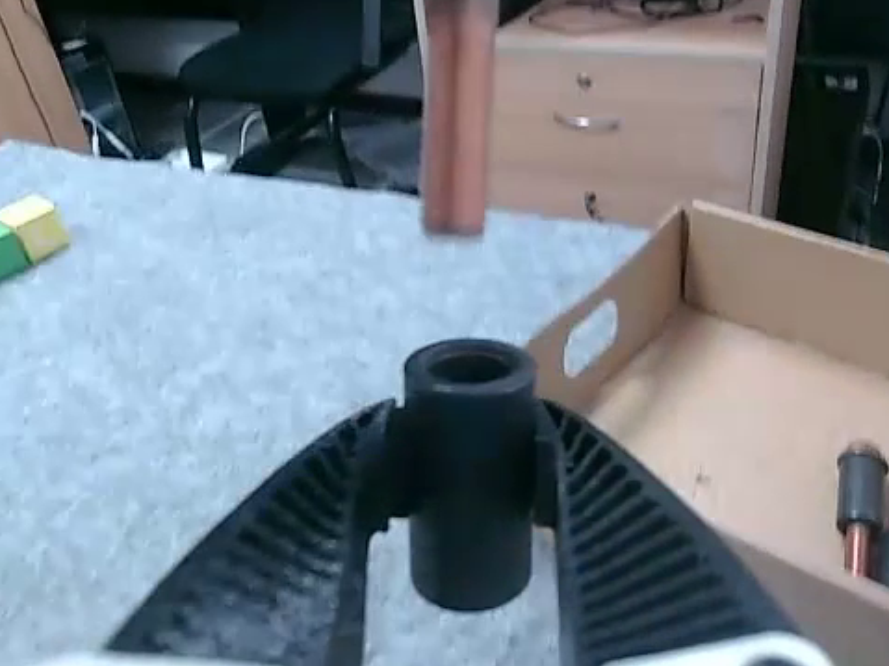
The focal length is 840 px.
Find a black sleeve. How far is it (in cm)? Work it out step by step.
Location: (472, 438)
Endpoints: (454, 608), (468, 340)
Apparent size = √((468 − 454)² + (608 − 340)²) = 268 px
Physical size ≈ 4.1 cm
Depth = focal length × physical size ÷ apparent size = 840 × 4.1 ÷ 268 = 12.9 cm
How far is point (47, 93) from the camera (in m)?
1.718
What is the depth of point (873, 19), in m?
1.259
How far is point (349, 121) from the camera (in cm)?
215.3
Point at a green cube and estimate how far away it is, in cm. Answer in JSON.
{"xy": [6, 238], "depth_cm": 57.3}
